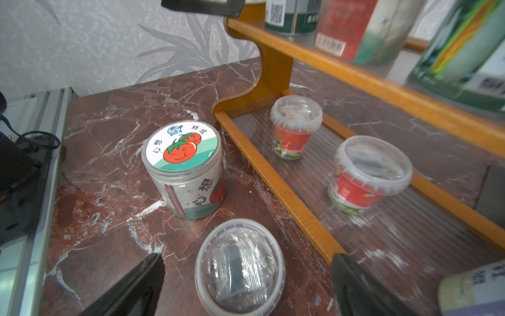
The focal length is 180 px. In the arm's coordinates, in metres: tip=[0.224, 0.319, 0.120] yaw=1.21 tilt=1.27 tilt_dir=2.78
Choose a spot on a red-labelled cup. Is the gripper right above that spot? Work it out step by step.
Red-labelled cup: at (296, 128)
Spot straight below the gripper: (248, 286)
Offset right in the picture ≈ 0.062 m
Offset up in the picture ≈ 0.156 m
Picture right, in the arm's axes = (cos(yaw), sin(yaw)) = (cos(1.21), sin(1.21)) = (0.353, 0.936)
Picture up, in the arm's axes = (-sin(yaw), cos(yaw)) = (-0.936, 0.353)
Move = offset right * picture right + offset up * picture up = 0.062 * (0.353, 0.936) + 0.156 * (-0.936, 0.353) = (-0.124, 0.113) m
Target = tip + move = (0.224, 0.319) + (-0.124, 0.113) = (0.100, 0.432) m
Distance to move = sqrt((-0.124)^2 + 0.113^2) = 0.168 m
Lined up (within 0.02 m)? 0.168 >= 0.02, so no
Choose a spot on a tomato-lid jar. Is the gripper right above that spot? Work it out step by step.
Tomato-lid jar: at (183, 169)
Spot straight below the gripper: (248, 286)
Offset right in the picture ≈ -0.062 m
Offset up in the picture ≈ 0.081 m
Picture right, in the arm's axes = (cos(yaw), sin(yaw)) = (cos(1.21), sin(1.21)) = (0.353, 0.936)
Picture up, in the arm's axes = (-sin(yaw), cos(yaw)) = (-0.936, 0.353)
Move = offset right * picture right + offset up * picture up = -0.062 * (0.353, 0.936) + 0.081 * (-0.936, 0.353) = (-0.098, -0.029) m
Target = tip + move = (0.224, 0.319) + (-0.098, -0.029) = (0.126, 0.290) m
Distance to move = sqrt((-0.098)^2 + (-0.029)^2) = 0.102 m
Lined up (within 0.02 m)? 0.102 >= 0.02, so no
